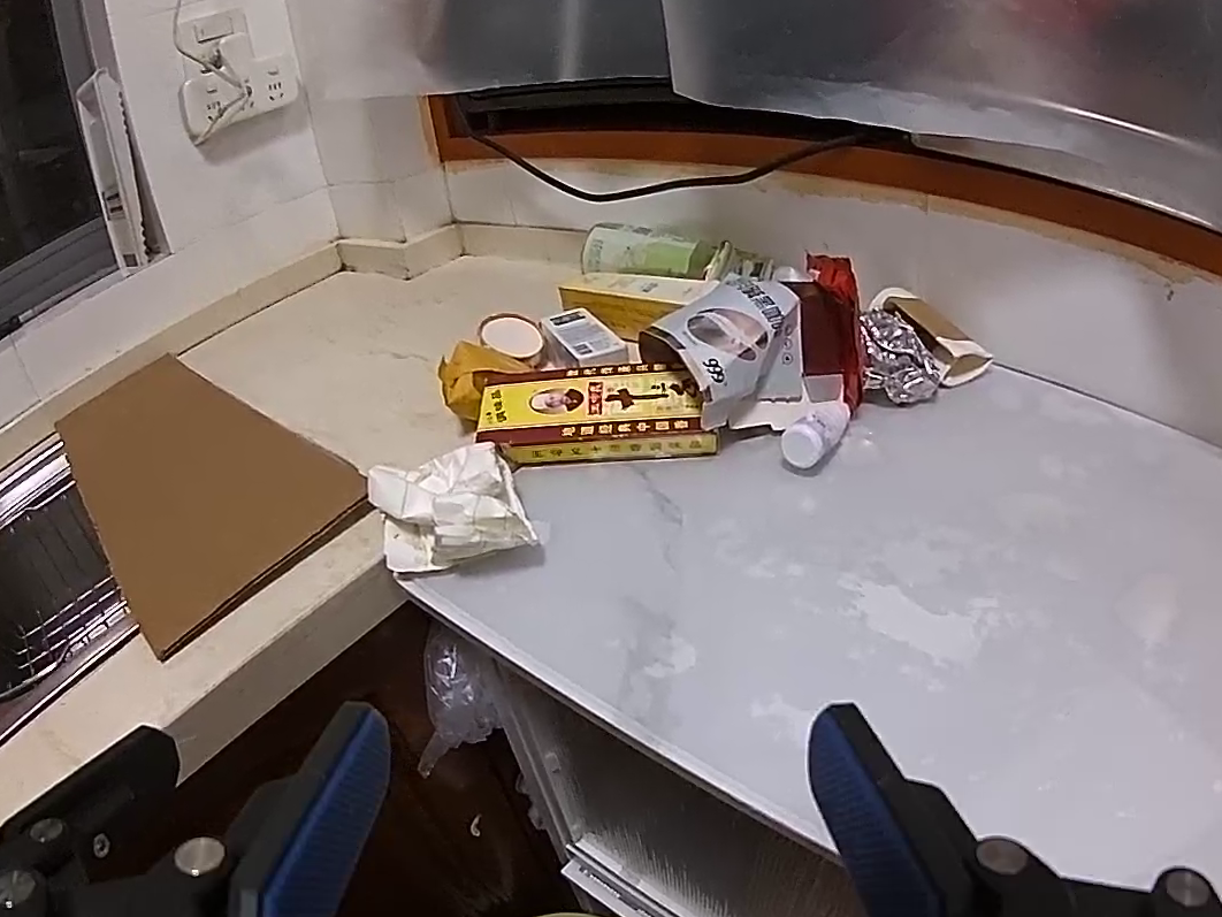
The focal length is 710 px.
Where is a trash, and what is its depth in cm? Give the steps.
Pixel: (458, 675)
Edges: (426, 700), (496, 704)
Span in pixels = √((496 − 426)² + (704 − 700)²) = 70 px
True span ≈ 4.5 cm
Distance from the camera = focal length × true span / span in pixels = 710 × 4.5 / 70 = 45.6 cm
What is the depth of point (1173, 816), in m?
0.191
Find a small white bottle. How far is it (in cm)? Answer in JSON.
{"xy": [823, 426], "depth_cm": 38.0}
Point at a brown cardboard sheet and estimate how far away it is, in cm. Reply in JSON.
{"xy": [203, 498], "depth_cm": 43.1}
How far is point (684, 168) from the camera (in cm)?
54.5
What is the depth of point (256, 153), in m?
0.693
